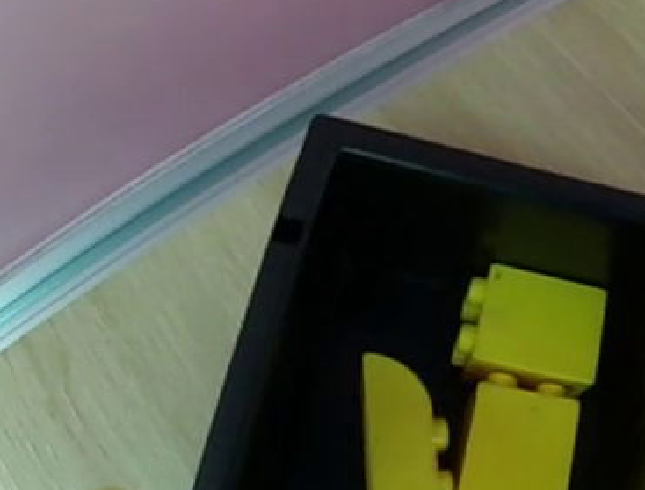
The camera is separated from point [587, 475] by 21 cm.
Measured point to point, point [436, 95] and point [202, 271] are 12 cm apart.
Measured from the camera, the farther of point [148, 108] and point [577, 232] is point [148, 108].
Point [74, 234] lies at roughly 33 cm from the camera.
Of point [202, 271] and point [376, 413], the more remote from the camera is point [202, 271].
